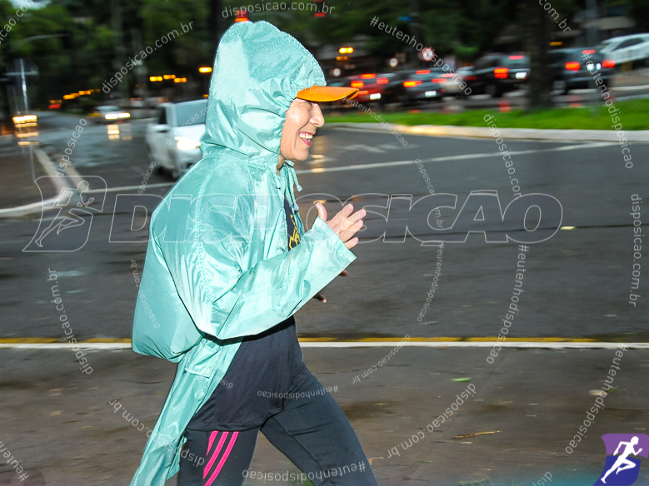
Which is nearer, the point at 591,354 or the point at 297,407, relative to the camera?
the point at 297,407

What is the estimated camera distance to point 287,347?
8.35ft

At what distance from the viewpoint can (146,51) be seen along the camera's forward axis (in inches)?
1736

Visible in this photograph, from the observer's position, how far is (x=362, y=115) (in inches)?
1282

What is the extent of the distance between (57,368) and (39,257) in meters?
5.10

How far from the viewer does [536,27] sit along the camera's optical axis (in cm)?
2321

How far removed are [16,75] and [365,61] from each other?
129 feet

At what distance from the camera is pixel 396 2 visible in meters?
50.6

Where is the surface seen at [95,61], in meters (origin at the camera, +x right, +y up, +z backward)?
(-14.40, 11.45, -51.35)

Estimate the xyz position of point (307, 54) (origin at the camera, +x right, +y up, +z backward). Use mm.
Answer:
(-51, 574, -2513)

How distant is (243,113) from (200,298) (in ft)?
1.90

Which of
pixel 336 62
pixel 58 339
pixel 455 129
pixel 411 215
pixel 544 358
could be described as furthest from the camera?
pixel 336 62

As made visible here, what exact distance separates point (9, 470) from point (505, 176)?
36.6ft

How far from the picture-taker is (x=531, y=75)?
78.7 ft

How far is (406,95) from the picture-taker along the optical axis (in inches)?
1388

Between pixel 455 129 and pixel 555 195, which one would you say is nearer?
pixel 555 195

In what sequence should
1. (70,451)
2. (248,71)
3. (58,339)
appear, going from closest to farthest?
(248,71) → (70,451) → (58,339)

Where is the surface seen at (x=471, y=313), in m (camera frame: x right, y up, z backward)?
(1.22, -0.58, -6.92)

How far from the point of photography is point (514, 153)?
17.1 metres

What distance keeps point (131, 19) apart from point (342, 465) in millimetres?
48910

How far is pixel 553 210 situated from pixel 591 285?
3602 mm

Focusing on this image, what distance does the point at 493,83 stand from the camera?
1395 inches

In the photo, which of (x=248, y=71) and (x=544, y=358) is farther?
(x=544, y=358)
